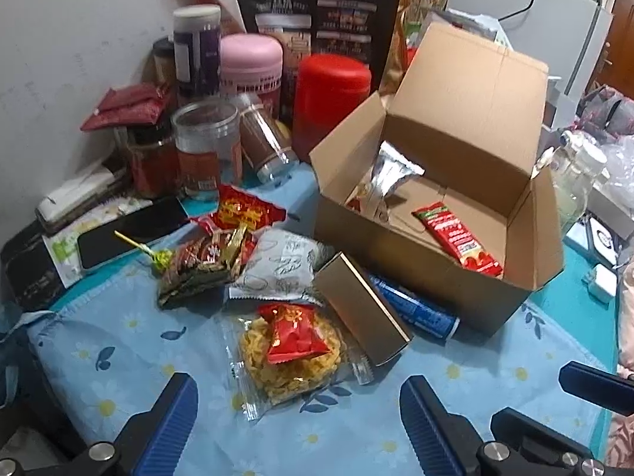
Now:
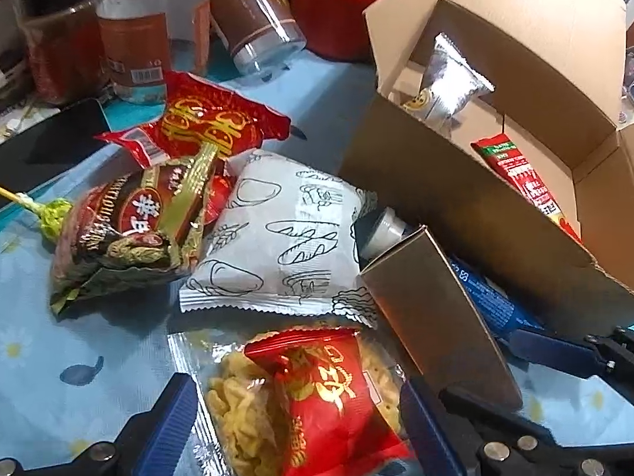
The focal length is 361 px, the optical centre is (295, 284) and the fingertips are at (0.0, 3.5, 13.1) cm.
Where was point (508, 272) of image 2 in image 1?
[418, 284]
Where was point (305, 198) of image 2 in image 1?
[287, 246]
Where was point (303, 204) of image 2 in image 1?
[286, 248]
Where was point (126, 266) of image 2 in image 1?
[205, 274]
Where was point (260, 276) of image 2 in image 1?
[266, 280]
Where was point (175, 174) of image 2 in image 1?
[227, 237]
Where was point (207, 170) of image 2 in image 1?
[242, 235]
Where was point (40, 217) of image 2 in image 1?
[153, 257]
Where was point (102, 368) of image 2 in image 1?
[185, 332]
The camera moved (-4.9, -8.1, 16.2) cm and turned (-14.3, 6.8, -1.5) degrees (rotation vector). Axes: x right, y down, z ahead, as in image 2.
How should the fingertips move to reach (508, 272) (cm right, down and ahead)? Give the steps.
Match in image 1: (418, 284)
Lens distortion: too large to triangulate
Depth: about 19.0 cm
Right of the camera: about 12.8 cm
Down from the camera: about -0.7 cm
From the fingertips = (right, down, depth) - fingertips = (12.8, -0.7, 19.0) - (0.0, 3.5, 13.1) = (12.8, -4.2, 5.9) cm
Between the fingers? no
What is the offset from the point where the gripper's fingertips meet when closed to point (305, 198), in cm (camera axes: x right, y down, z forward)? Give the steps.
Match in image 1: (287, 246)
Lens distortion: small
Corrected for the turn = (287, 246) rotated by (14.3, -6.8, 1.5) degrees = (244, 149)
Shift in x = 244 - 305 = -61 px
Pixels from centre = 244 - 295 = -51 px
Depth = (focal length * move right - pixels from centre * move ahead) / shift = (361 * (-4.9) - (-51) * 16.2) / (-61) = (-1768.9 - (-826.2)) / (-61) = -942.7 / (-61) = 15.5 cm
Right of the camera = (x - centre x) * depth / focal length = (305 - 295) * 15.5 / 361 = 0.4 cm
Down from the camera = (y - centre y) * depth / focal length = (198 - 284) * 15.5 / 361 = -3.7 cm
From the fingertips = (right, down, depth) - fingertips = (0.4, -3.7, 15.5) - (0.0, 3.5, 13.1) = (0.4, -7.2, 2.4) cm
Between the fingers? no
